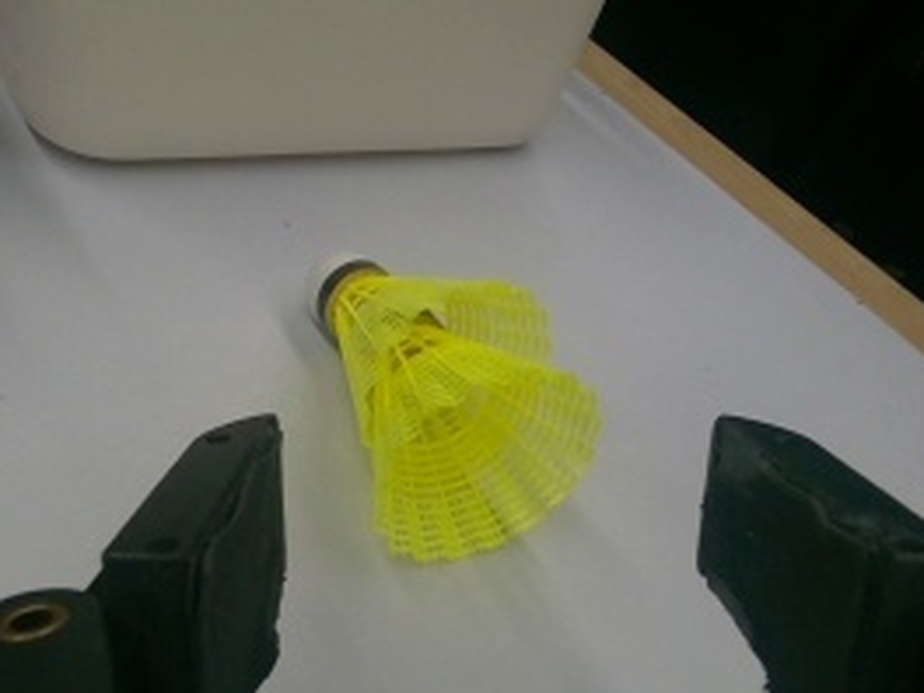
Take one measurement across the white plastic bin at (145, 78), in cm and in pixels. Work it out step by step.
True span ≈ 23.0 cm
Edges: (5, 80), (565, 80)
Span in pixels = 565 - 5 = 560 px
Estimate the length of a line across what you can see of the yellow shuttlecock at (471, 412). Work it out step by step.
True span ≈ 7.6 cm
Edges: (432, 281), (508, 535)
Span in pixels = sqrt((508 - 432)^2 + (535 - 281)^2) = 265 px
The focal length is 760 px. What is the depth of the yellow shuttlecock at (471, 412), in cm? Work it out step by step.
Depth = focal length * true span / span in pixels = 760 * 7.6 / 265 = 21.8 cm
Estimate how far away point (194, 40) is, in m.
0.256
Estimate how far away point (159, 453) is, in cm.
20.9
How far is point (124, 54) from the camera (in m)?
0.249
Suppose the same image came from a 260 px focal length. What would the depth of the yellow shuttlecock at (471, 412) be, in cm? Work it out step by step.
Depth = focal length * true span / span in pixels = 260 * 7.6 / 265 = 7.5 cm
